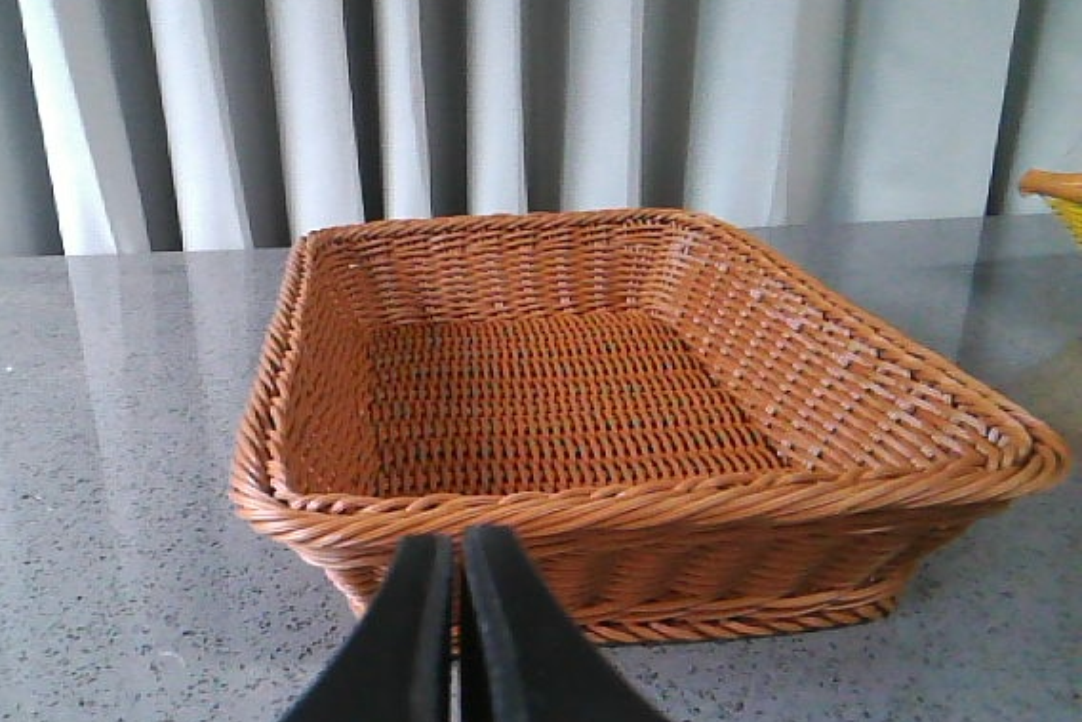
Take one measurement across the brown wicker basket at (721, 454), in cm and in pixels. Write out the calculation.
True size ~ 24.2 cm
Opposite edges: (242, 425), (1044, 425)
Size in the image = 1044 - 242 = 802 px
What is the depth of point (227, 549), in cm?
34.8
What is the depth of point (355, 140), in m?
0.76
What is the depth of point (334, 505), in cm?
24.1
